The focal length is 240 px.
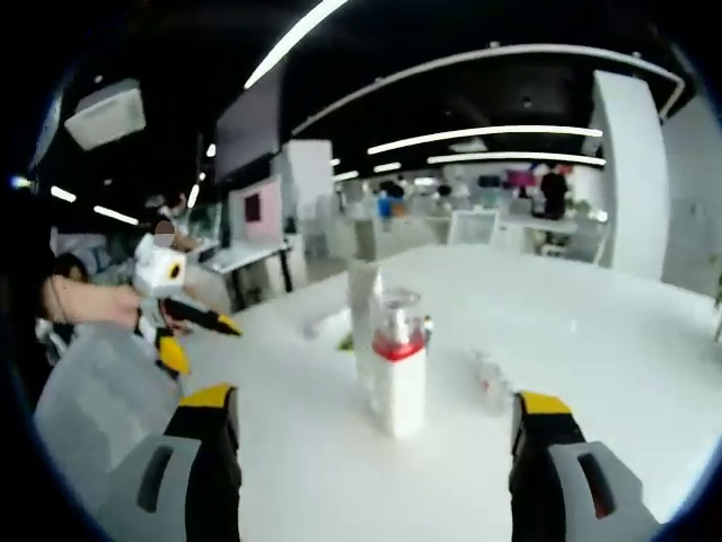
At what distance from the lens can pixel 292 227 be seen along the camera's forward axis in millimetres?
4403

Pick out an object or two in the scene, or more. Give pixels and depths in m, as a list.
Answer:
- pump bottle [397,366]: 0.192 m

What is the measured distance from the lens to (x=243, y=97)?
2.035ft

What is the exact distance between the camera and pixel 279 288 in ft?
6.893

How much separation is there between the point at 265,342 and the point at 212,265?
43.3 centimetres

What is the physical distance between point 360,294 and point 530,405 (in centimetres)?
17.6

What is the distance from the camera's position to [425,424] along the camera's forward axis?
0.244 meters

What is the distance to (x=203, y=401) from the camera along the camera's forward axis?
7.1 cm

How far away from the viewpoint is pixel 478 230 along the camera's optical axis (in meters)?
1.779

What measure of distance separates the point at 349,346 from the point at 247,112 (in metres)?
0.863

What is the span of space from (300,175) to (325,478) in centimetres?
470.5

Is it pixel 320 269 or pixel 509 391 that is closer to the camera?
pixel 509 391

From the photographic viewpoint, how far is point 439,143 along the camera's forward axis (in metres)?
4.404

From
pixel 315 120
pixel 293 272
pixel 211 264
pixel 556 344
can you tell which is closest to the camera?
pixel 556 344

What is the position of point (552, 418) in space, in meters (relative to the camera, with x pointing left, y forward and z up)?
(-0.069, 0.063, -0.053)

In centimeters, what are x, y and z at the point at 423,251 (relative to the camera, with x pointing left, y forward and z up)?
(-22.5, 109.3, 14.6)

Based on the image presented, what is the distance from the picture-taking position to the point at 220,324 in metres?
0.315

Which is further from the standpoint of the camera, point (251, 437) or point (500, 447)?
point (251, 437)
